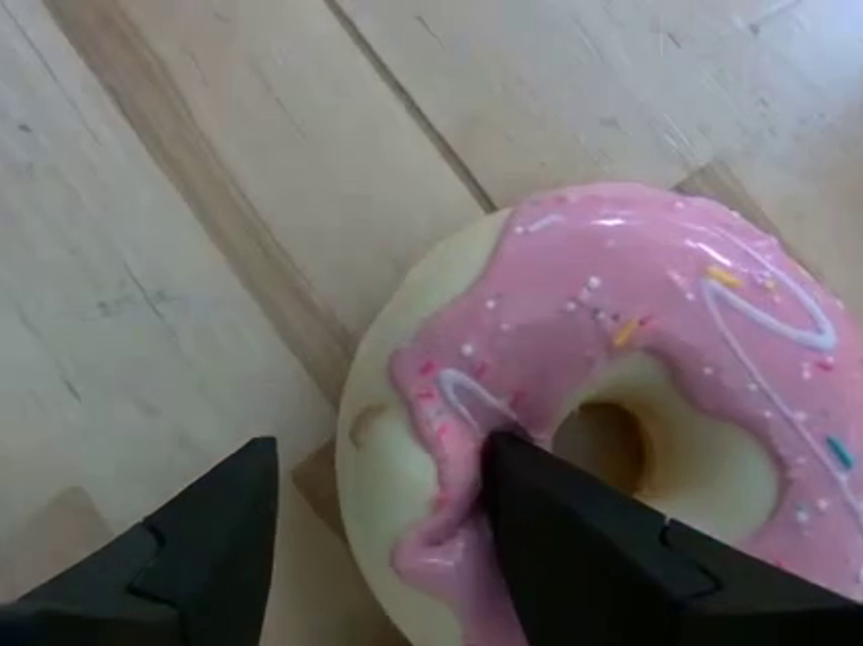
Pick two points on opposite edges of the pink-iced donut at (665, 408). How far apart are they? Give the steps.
True size ≈ 8.1 cm
Opposite edges: (348, 539), (862, 335)
Apparent size = √((862 - 348)² + (539 - 335)²) = 553 px
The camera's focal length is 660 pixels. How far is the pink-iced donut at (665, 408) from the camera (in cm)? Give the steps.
Depth = focal length × true size / apparent size = 660 × 8.1 / 553 = 9.7 cm
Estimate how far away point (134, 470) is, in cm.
11.5
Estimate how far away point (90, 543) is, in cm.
11.4
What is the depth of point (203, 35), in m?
0.12
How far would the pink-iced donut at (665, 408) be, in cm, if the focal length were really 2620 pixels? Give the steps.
Depth = focal length × true size / apparent size = 2620 × 8.1 / 553 = 38.4 cm
